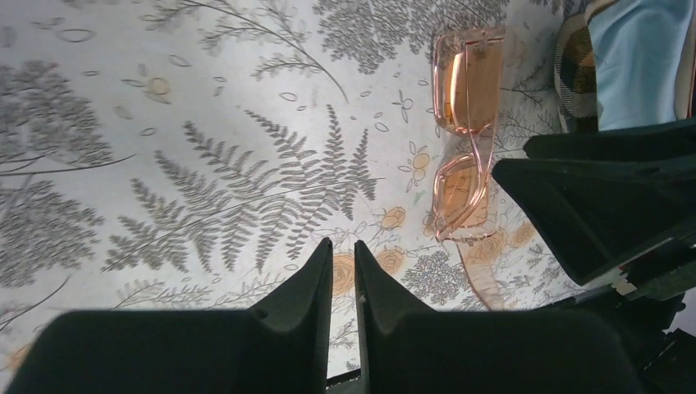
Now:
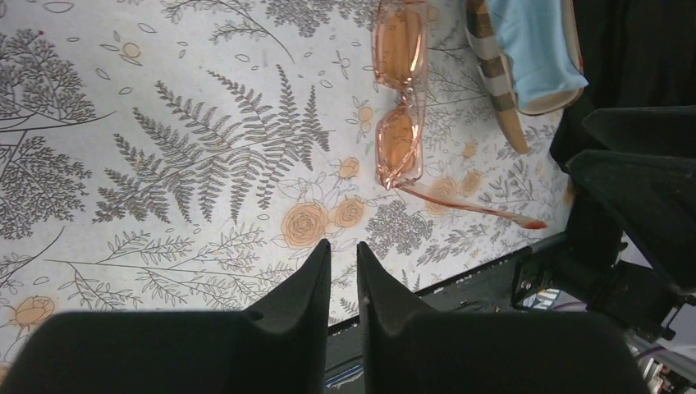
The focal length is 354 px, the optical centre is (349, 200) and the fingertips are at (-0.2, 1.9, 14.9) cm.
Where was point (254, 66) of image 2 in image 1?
[300, 106]
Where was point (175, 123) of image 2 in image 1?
[202, 168]
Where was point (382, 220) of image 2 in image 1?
[421, 271]
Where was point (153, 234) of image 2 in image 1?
[167, 283]
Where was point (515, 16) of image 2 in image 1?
[616, 58]
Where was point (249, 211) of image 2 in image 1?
[277, 261]
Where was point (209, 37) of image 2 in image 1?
[252, 72]
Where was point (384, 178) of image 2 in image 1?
[431, 228]
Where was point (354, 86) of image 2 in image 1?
[414, 130]
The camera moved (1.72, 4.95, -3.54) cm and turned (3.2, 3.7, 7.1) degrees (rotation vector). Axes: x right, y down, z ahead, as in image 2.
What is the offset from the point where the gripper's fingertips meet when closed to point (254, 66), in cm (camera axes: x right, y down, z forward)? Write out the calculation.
Match in image 1: (300, 106)
Lens distortion: small
With the camera's turn undone = (300, 106) rotated by (-3.2, -3.7, -7.1) degrees = (267, 134)
Disparity in y = 134 − 66 = 68 px
Pixels from centre = 134 − 200 = -66 px
Depth = (focal length × move down − pixels from centre × move ahead) / disparity = (354 × 4.95 − (-66) × (-3.54)) / 68 = (1752.3 − 233.64) / 68 = 1518.66 / 68 = 22.3 cm
Right of the camera = (x − centre x) × depth / focal length = (254 − 349) × 22.3 / 354 = -6.0 cm
Down from the camera = (y − centre y) × depth / focal length = (66 − 200) × 22.3 / 354 = -8.4 cm
Offset = (right, down, depth) − fingertips = (-6.0, -8.4, 22.3) − (-0.2, 1.9, 14.9) = (-5.8, -10.3, 7.4) cm
Is that point where the fingertips would close? no
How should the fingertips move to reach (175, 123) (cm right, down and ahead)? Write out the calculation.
Match in image 1: (202, 168)
Lens distortion: small
With the camera's turn undone = (202, 168) rotated by (-3.2, -3.7, -7.1) degrees = (173, 207)
Disparity in y = 207 − 123 = 84 px
Pixels from centre = 207 − 200 = 7 px
Depth = (focal length × move down − pixels from centre × move ahead) / disparity = (354 × 4.95 − 7 × (-3.54)) / 84 = (1752.3 − (-24.78)) / 84 = 1777.08 / 84 = 21.2 cm
Right of the camera = (x − centre x) × depth / focal length = (175 − 349) × 21.2 / 354 = -10.4 cm
Down from the camera = (y − centre y) × depth / focal length = (123 − 200) × 21.2 / 354 = -4.6 cm
Offset = (right, down, depth) − fingertips = (-10.4, -4.6, 21.2) − (-0.2, 1.9, 14.9) = (-10.2, -6.5, 6.3) cm
Is that point where the fingertips would close? no
